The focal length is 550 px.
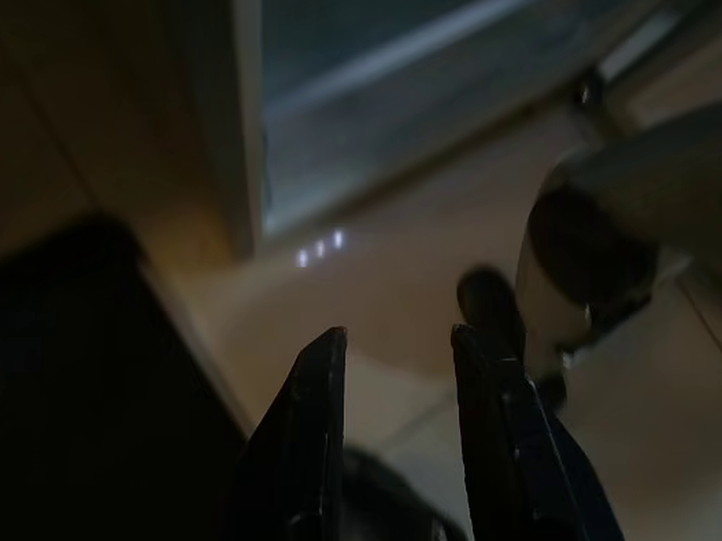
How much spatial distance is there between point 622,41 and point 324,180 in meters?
0.419

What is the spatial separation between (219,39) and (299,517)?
0.226 m

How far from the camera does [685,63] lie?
61.5 centimetres

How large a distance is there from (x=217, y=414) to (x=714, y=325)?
0.687 m

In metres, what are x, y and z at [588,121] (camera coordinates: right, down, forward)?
(0.322, -0.211, 0.776)

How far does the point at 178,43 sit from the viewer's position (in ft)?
0.764

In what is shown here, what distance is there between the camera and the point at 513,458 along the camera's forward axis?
7.1 centimetres

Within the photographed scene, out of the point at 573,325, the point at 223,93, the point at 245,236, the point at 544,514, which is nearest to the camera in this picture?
the point at 544,514

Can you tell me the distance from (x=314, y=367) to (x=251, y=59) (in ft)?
0.744

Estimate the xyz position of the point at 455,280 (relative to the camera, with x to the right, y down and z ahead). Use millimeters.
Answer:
(123, 13, 714)

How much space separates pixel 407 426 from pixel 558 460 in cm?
61.7

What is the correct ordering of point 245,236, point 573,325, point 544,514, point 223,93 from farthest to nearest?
point 245,236 > point 573,325 > point 223,93 > point 544,514

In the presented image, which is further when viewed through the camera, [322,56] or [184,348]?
[184,348]

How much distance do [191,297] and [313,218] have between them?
178mm

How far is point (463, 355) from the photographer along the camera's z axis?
0.320ft

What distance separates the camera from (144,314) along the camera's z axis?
66.0 centimetres

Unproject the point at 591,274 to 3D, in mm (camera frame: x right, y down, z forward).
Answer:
(153, 3, 362)

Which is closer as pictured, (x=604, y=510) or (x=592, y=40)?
(x=604, y=510)

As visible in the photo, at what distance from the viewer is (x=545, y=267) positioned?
38.7 cm

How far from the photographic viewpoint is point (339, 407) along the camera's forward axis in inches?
3.32

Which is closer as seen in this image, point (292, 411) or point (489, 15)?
point (292, 411)

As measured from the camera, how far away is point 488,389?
0.269ft

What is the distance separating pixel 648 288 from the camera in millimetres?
357
